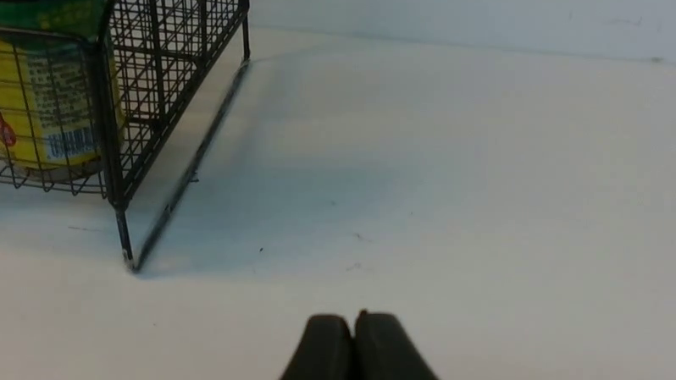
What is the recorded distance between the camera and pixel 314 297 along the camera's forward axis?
0.36m

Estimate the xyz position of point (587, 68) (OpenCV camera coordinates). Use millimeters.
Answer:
(181, -88, 564)

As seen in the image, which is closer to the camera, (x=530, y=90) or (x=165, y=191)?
(x=165, y=191)

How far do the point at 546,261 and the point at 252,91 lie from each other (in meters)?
0.22

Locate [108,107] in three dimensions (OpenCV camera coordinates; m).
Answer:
(-0.093, -0.033, 0.308)

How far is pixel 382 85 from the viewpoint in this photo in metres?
0.53

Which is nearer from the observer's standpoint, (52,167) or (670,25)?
(52,167)

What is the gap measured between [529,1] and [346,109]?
0.561ft

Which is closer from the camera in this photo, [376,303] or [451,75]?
[376,303]

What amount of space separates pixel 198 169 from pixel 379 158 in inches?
4.19

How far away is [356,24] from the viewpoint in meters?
0.59

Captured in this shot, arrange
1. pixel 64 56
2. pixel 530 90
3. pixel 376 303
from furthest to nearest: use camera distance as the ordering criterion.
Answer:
pixel 530 90 > pixel 376 303 > pixel 64 56

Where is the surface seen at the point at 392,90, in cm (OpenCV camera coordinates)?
(3.7, -6.8, 52.3)

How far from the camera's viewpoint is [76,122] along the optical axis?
32.5 centimetres

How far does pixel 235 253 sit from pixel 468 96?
0.22 meters

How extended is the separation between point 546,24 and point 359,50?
0.457ft

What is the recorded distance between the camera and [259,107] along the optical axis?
0.49 metres

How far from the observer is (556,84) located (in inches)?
21.44

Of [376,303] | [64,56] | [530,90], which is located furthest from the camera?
[530,90]

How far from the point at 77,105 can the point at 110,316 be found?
0.09m

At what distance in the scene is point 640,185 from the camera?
17.73 inches

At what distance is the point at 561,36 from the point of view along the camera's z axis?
0.58 m

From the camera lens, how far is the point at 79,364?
317mm
